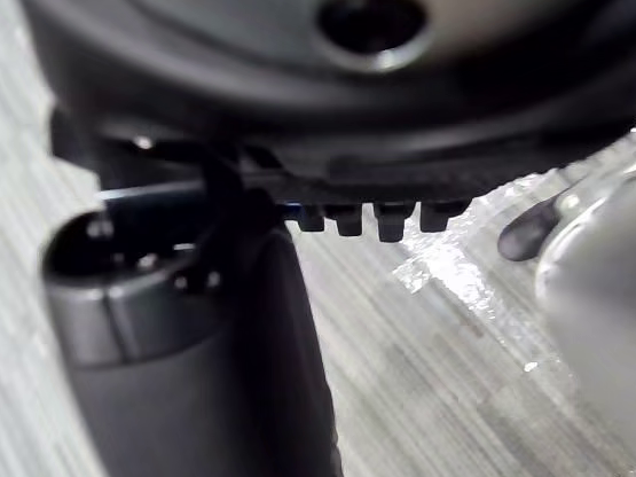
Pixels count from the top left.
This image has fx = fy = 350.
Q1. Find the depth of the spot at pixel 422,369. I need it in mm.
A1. About 551 mm

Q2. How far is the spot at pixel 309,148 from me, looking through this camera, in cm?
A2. About 6.5 cm

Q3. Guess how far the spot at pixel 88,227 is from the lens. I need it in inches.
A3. About 2.1 in

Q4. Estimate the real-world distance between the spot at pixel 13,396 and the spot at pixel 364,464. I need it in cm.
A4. About 87.2 cm

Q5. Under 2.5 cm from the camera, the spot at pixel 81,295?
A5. No

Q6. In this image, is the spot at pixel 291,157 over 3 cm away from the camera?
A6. Yes

